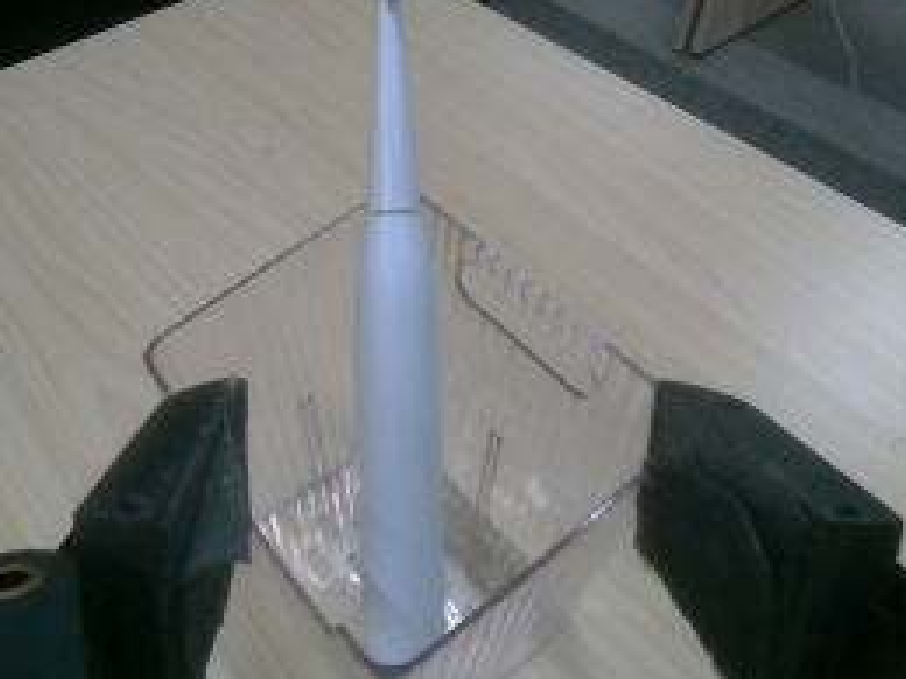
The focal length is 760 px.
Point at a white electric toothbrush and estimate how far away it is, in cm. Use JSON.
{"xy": [397, 397], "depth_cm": 20.7}
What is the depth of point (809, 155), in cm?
135.0
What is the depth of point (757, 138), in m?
1.38
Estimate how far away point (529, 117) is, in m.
0.43
